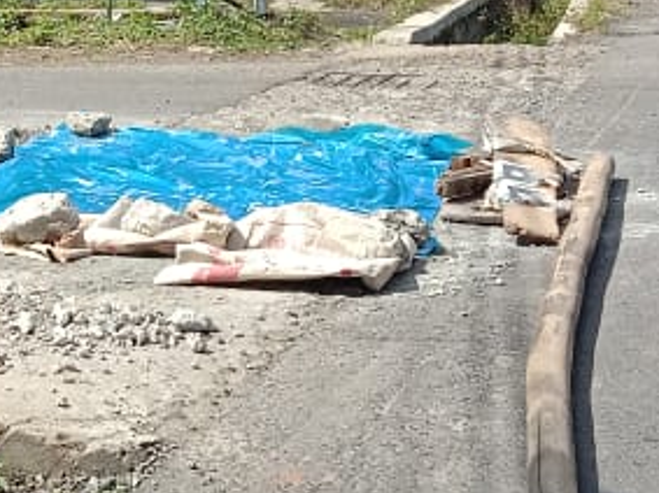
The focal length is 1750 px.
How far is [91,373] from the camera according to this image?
5047 millimetres

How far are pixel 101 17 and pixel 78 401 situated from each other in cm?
948

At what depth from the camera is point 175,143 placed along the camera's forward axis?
8461 millimetres

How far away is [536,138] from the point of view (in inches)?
326

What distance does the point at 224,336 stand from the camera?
550 cm

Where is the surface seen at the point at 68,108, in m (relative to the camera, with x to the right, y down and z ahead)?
(-1.54, -0.82, 10.25)

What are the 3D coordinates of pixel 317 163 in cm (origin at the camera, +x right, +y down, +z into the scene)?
(-6, -38, 806)

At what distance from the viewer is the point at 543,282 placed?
245 inches

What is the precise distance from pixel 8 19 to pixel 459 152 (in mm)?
6279

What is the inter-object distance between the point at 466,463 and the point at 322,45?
9291 millimetres

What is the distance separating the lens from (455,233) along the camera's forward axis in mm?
6988

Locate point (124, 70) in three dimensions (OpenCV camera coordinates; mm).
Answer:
(-1430, -1228, 12145)

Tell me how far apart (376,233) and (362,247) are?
12 cm

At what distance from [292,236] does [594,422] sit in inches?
70.0

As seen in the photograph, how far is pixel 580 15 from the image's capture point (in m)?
16.7

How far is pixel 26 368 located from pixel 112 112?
5131 millimetres

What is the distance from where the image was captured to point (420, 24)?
1420 cm

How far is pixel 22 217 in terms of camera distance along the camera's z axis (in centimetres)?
640
